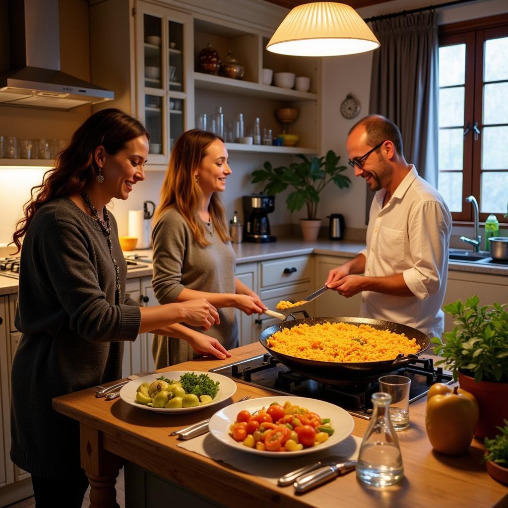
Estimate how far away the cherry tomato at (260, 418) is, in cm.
128.4
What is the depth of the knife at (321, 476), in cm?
114.4
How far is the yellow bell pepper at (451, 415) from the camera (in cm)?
125.3
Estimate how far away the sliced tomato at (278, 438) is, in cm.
120.6
